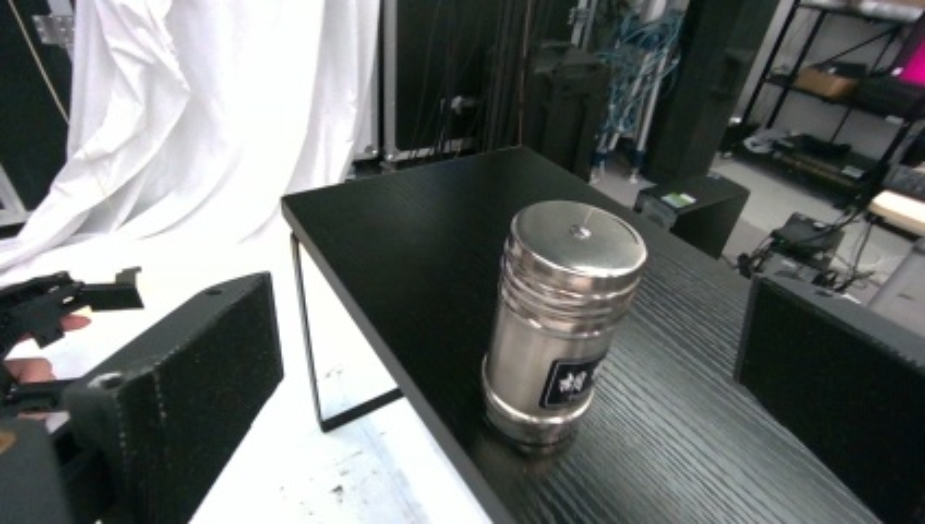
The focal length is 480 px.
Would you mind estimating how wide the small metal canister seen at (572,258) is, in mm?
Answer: My estimate is 36 mm.
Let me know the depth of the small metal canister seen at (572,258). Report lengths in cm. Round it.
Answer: 13 cm, roughly.
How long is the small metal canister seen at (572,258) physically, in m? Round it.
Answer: 0.08 m.
